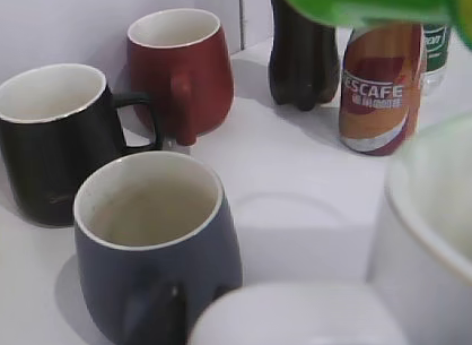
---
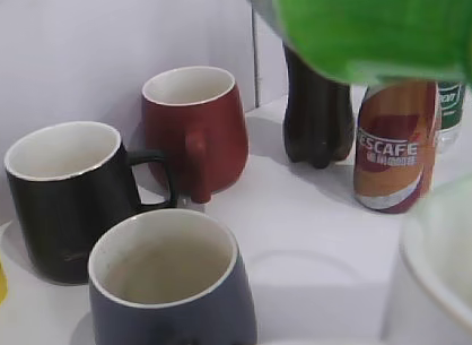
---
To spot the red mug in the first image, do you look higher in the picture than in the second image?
Yes.

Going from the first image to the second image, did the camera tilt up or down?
Up.

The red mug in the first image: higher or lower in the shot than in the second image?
Higher.

